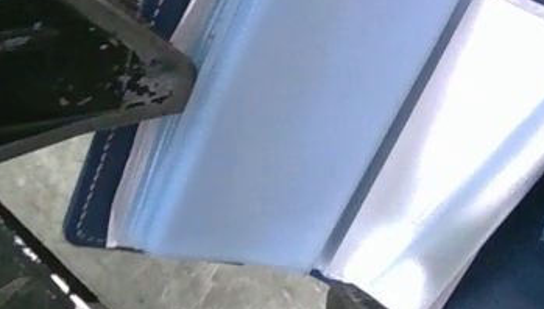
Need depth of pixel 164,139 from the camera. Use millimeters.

~164 mm

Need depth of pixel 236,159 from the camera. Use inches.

~6.6 in

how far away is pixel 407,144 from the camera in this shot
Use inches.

~7.5 in

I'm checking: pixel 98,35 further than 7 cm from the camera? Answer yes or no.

Yes

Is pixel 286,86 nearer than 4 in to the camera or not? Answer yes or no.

No

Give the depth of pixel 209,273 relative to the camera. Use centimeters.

~25.0 cm

